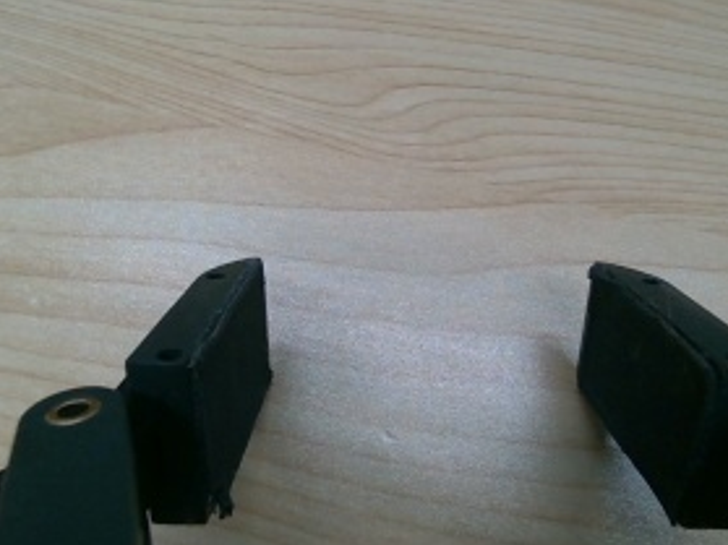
> camera distance: pixel (50, 348) less than pixel (243, 418)?
no
> camera distance: pixel (220, 251) less than pixel (622, 382)?
no
> camera distance: pixel (624, 342) less than pixel (204, 113)?
yes
